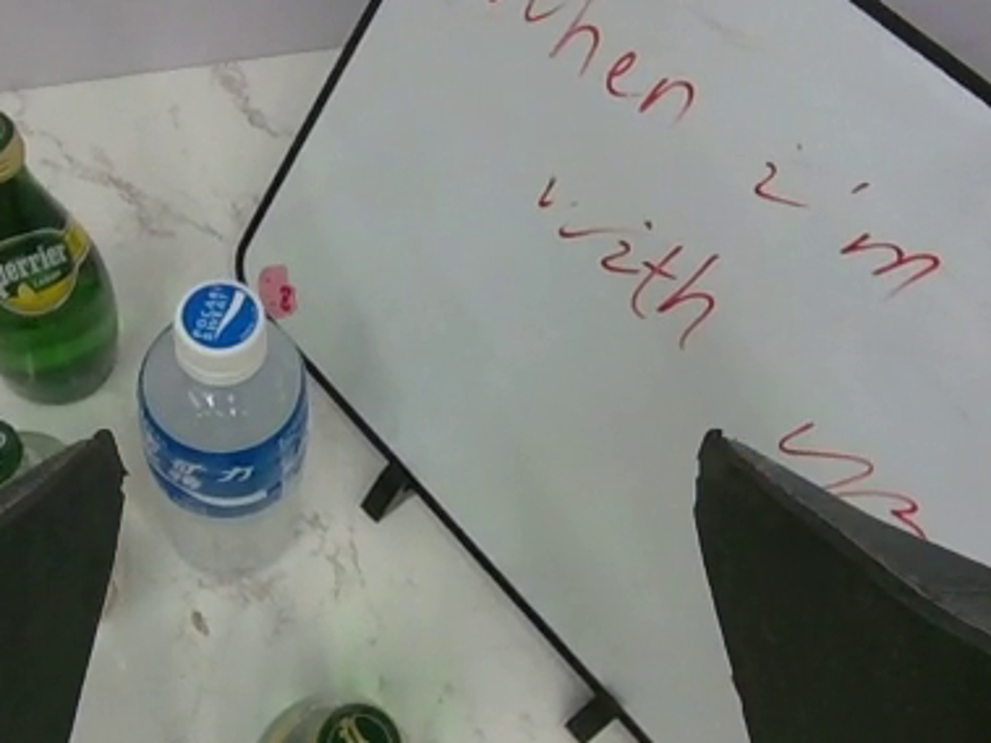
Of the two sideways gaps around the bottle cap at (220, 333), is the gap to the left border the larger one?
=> No.
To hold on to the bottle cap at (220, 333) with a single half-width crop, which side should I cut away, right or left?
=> Right.
